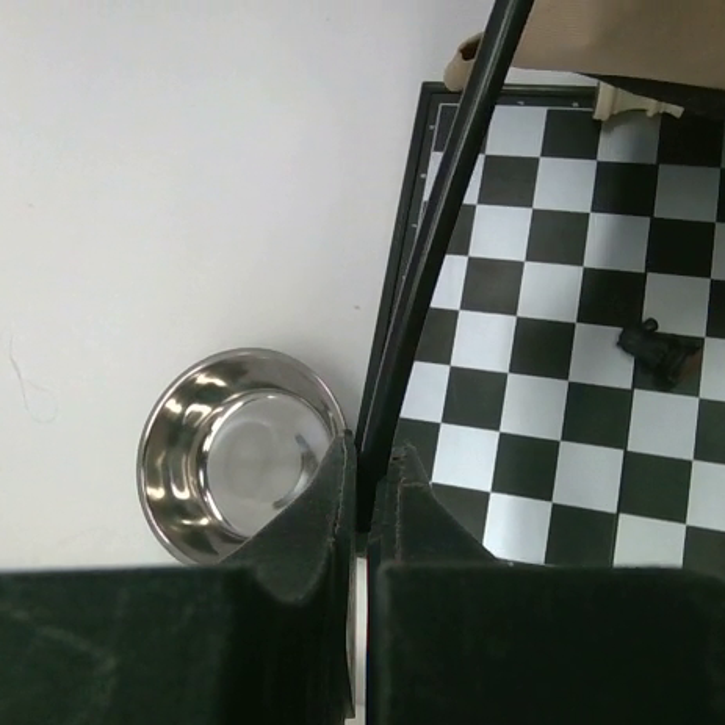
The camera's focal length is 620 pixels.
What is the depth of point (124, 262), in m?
0.46
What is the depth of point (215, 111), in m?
0.47
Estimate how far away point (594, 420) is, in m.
0.35
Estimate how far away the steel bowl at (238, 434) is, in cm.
38.0
